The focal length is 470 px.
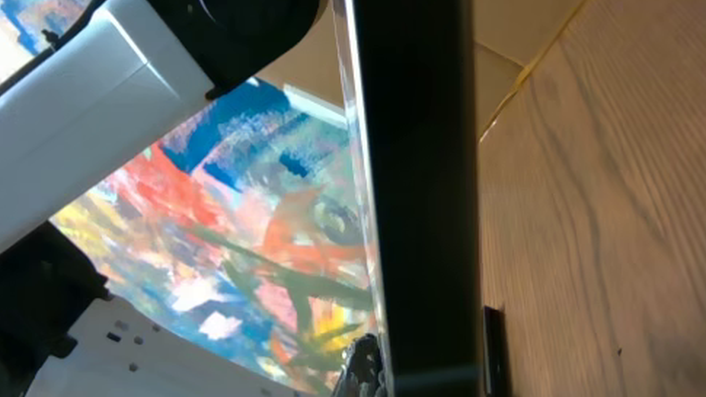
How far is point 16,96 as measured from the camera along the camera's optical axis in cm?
20.8

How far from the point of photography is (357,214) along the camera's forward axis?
3.226 ft

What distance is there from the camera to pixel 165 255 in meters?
1.155

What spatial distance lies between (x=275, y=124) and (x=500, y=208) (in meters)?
0.451

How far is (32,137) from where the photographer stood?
21.4 cm

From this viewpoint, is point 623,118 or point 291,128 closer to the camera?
point 623,118

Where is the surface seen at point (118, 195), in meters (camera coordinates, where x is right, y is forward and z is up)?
(-0.504, 1.054, 0.006)

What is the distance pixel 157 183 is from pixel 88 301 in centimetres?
76.1

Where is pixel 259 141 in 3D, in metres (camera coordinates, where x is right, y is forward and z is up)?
(-0.174, 0.911, 0.108)

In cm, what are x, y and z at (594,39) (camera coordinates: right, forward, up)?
(29.5, 55.4, 19.4)

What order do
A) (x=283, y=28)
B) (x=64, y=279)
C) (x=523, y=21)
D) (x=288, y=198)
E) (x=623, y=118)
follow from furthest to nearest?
(x=288, y=198)
(x=523, y=21)
(x=623, y=118)
(x=64, y=279)
(x=283, y=28)

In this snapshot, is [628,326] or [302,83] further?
[302,83]

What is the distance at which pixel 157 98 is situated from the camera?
0.203 metres

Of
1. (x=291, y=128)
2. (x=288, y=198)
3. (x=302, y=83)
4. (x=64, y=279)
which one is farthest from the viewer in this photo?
(x=288, y=198)

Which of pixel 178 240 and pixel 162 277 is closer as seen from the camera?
pixel 178 240

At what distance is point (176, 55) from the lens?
194 mm

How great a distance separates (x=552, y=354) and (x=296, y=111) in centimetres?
60.8

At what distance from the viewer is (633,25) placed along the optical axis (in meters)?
0.484

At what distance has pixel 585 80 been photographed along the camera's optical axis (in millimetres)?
538

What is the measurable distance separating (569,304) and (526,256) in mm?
105

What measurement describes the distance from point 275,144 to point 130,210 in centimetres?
40.6

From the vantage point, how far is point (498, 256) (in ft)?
1.875

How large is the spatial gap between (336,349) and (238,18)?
1.205 m
